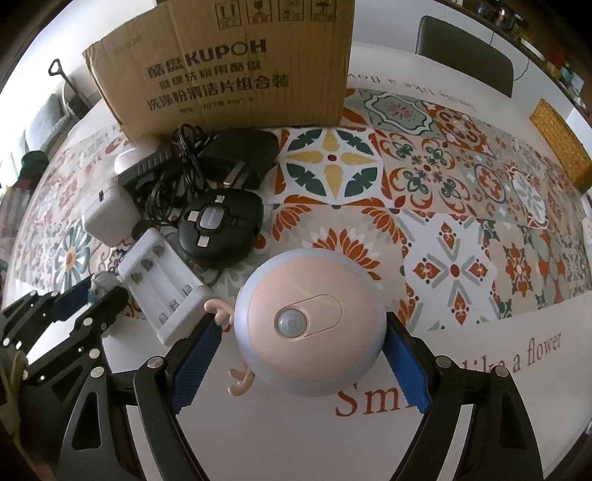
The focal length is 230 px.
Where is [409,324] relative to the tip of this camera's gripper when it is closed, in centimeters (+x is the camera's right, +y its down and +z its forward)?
(7.0, 0.8, 0.1)

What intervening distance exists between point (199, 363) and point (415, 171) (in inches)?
8.39

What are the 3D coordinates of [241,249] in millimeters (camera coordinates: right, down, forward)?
(-34, -3, 130)

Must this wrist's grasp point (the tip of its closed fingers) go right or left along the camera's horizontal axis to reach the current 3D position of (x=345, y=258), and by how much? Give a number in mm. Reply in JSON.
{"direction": "right", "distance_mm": 20}

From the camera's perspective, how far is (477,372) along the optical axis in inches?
2.36

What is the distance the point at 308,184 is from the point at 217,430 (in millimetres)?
189

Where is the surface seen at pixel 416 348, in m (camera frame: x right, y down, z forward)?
(0.047, 0.037, 0.077)

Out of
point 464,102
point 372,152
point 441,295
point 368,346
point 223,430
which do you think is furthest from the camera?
point 464,102

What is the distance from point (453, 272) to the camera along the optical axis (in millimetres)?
142

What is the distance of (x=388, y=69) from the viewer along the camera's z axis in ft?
0.90

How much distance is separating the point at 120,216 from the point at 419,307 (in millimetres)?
229

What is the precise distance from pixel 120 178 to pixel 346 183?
0.652ft

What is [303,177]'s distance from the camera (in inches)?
6.84

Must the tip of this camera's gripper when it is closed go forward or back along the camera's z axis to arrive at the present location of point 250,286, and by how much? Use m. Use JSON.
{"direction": "back", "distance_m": 0.032}

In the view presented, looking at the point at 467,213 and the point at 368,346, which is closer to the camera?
the point at 368,346

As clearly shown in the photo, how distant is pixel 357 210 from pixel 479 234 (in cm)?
11.7

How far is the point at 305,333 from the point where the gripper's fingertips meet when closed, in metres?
0.04

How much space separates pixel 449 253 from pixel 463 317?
0.05 metres

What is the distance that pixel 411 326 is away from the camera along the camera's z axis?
0.13 m

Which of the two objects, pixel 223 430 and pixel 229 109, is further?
pixel 229 109

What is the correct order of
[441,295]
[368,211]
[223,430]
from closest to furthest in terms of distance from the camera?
[223,430], [441,295], [368,211]

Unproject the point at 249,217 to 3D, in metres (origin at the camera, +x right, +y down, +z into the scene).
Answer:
(-0.030, -0.022, 0.135)

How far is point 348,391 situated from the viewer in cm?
11.7

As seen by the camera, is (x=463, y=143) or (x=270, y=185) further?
(x=463, y=143)

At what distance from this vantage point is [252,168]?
148mm

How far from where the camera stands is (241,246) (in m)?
0.13

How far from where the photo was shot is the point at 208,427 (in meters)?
0.11
